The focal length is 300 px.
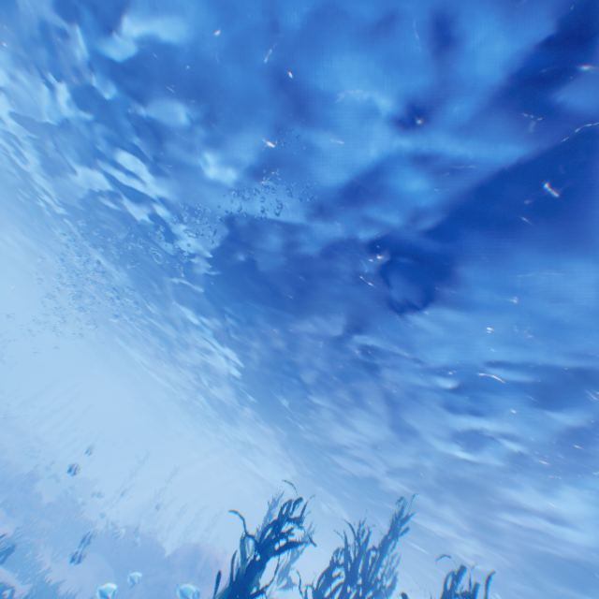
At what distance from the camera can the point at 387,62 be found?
5.44 m

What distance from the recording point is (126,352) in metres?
34.2

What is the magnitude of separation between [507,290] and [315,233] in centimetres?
497

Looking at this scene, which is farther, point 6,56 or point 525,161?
point 6,56

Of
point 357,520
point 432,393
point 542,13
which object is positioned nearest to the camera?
point 542,13

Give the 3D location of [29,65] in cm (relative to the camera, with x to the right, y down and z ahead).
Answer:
(-1025, -890, 1137)

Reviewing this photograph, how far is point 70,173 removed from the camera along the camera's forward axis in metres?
14.9

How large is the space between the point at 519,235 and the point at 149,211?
13255 mm

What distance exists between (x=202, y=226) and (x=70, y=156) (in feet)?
26.9

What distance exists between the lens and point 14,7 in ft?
32.5

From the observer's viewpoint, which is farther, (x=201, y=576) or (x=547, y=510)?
(x=201, y=576)

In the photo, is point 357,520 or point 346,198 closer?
point 346,198

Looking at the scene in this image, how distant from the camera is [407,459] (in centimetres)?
1383

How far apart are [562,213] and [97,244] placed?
22.0 metres

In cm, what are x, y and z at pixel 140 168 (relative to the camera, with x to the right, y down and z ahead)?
(-609, -501, 1150)

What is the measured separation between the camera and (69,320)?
42688 mm

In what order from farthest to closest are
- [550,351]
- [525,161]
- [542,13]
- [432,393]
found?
1. [432,393]
2. [550,351]
3. [525,161]
4. [542,13]

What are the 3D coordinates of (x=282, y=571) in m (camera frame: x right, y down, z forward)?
(-0.62, 9.69, 10.67)

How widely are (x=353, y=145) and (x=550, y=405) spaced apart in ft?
27.5

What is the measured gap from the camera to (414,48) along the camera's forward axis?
5.13 m

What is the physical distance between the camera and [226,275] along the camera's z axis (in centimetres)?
1280

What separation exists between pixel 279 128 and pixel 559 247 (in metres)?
6.55

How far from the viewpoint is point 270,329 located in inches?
531
